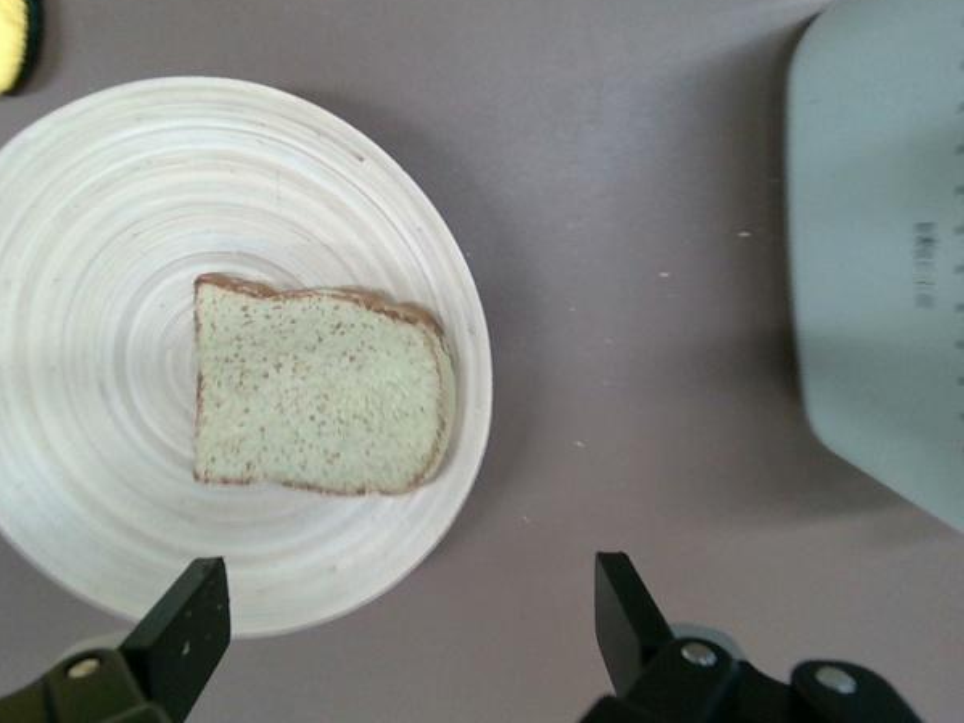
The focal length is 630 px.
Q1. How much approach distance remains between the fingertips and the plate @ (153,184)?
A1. Approximately 18.2 centimeters

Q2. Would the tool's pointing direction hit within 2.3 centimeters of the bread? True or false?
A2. False

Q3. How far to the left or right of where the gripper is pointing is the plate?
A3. Left by 14.6 centimeters

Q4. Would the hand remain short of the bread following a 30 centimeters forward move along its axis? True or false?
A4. False

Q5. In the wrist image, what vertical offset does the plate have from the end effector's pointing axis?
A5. Up by 12.2 centimeters

